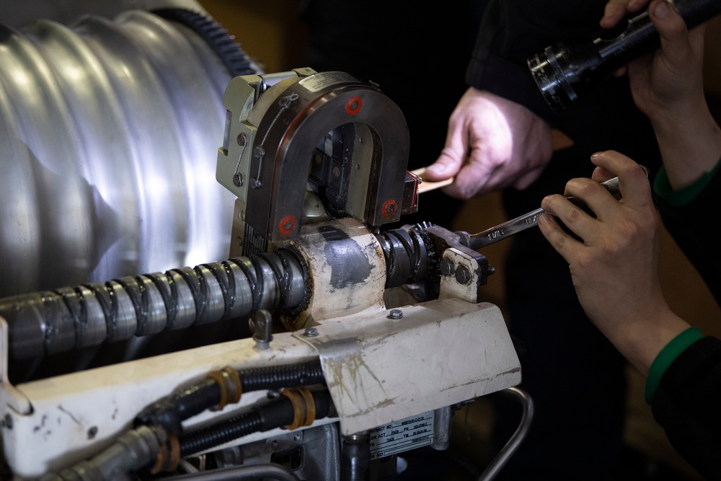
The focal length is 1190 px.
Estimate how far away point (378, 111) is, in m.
1.00
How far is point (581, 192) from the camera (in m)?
1.10
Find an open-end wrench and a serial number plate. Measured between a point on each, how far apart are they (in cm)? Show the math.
Open-end wrench: pixel (527, 220), depth ≈ 110.3 cm
Serial number plate: pixel (401, 435), depth ≈ 104.0 cm
Offset in the image plane ≈ 22.3 cm
Depth offset = 110.3 - 104.0 = 6.3 cm
Straight-line distance = √(offset in the image plane² + depth offset²) = √(22.3² + 6.3²) = 23.2 cm
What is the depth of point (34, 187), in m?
1.11
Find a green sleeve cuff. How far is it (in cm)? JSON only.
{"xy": [668, 359], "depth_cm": 109.1}
